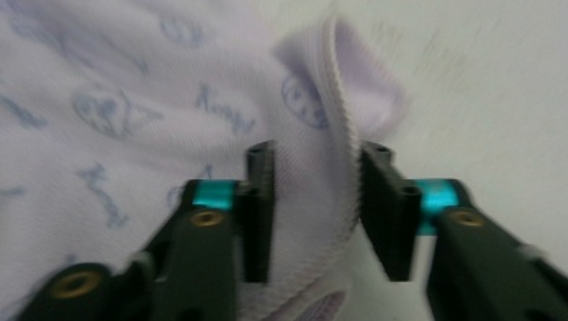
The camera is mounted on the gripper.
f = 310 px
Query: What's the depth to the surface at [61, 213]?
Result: 11.4 centimeters.
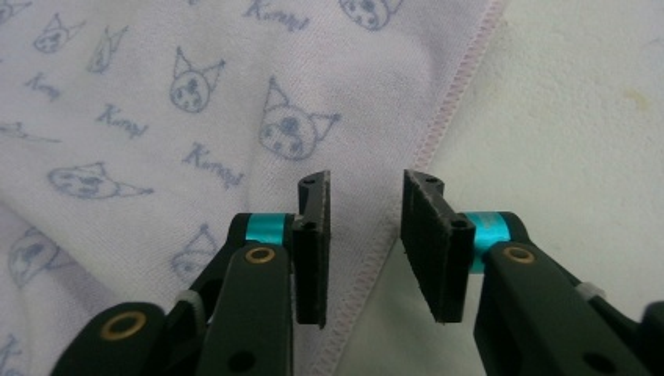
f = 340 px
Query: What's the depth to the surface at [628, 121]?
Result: 12.0 centimeters.
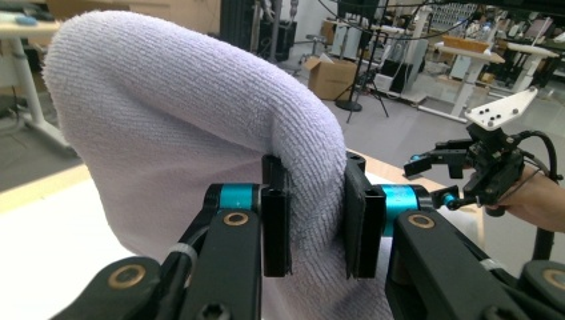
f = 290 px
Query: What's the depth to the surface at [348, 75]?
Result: 282.3 centimeters.
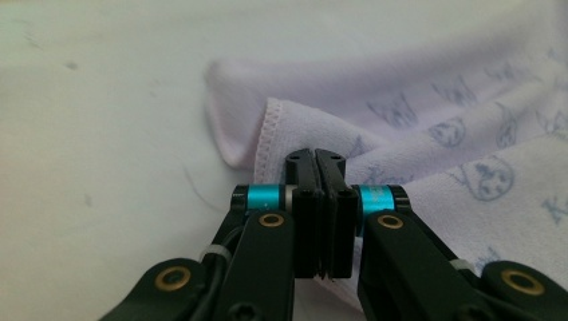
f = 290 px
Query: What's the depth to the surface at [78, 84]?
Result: 16.7 centimeters.
